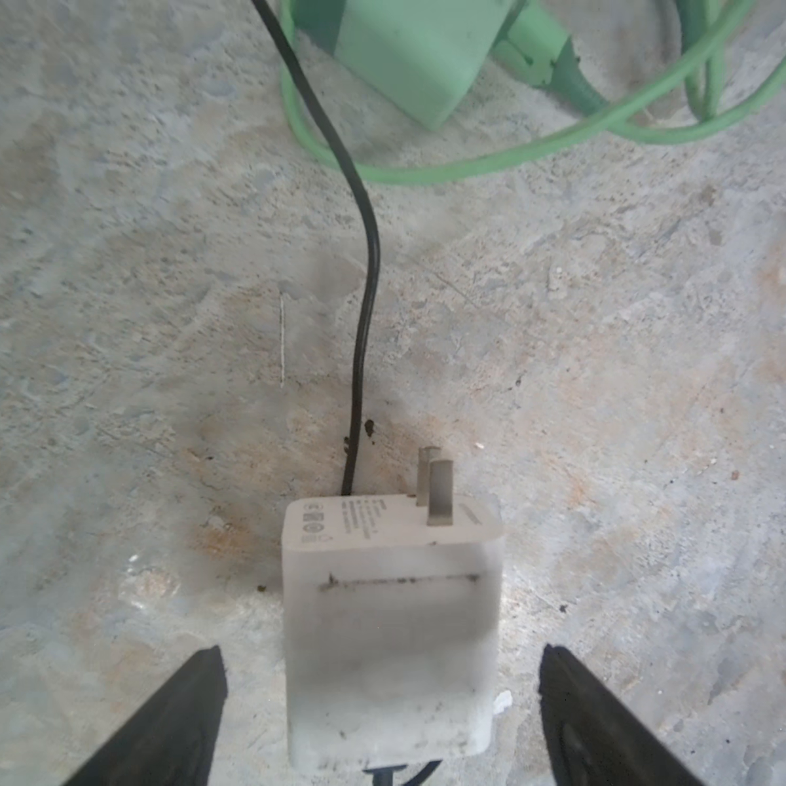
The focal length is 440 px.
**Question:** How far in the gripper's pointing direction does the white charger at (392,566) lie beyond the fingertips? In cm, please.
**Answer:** 1.4

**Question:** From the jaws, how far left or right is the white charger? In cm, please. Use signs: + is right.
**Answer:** 0.3

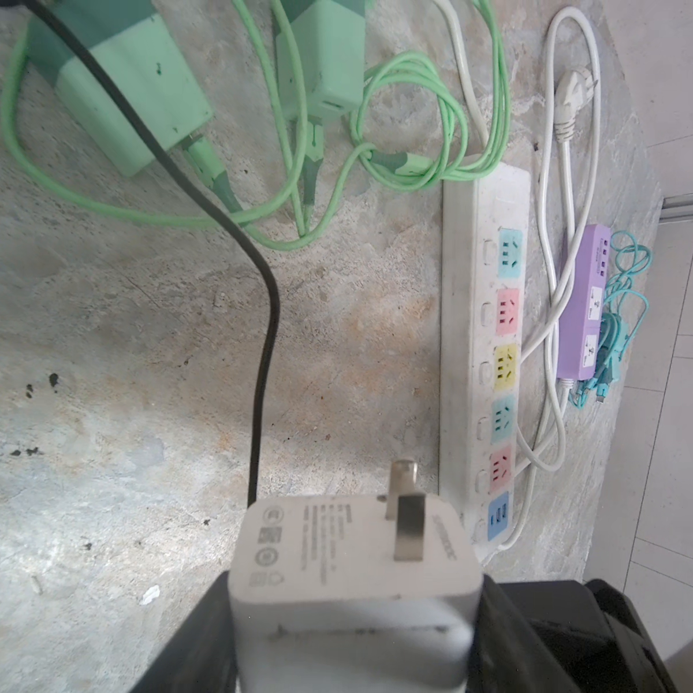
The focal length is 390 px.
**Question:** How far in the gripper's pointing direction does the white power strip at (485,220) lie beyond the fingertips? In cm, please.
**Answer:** 22.9

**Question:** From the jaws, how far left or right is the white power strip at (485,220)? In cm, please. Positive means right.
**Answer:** 10.1

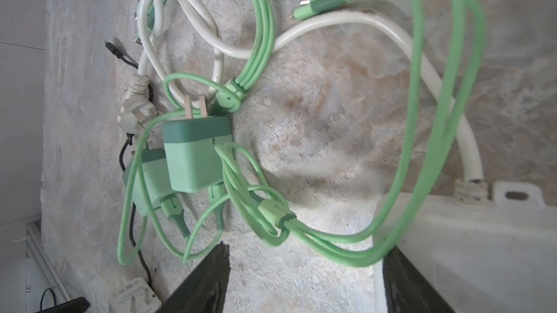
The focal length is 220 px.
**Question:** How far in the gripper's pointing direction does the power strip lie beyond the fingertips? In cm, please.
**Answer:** 7.6

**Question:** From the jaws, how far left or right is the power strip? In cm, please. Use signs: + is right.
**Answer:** -17.6

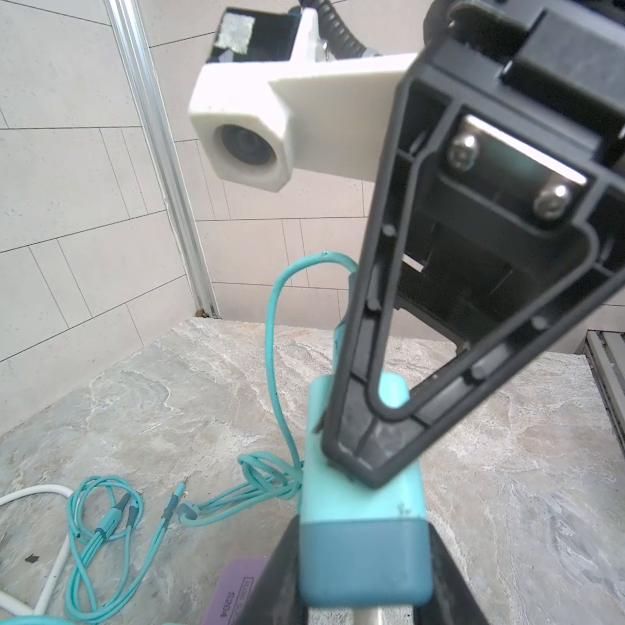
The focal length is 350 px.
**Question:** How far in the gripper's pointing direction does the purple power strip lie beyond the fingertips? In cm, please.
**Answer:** 8.9

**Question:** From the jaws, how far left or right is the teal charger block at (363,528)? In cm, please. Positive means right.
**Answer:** 0.2

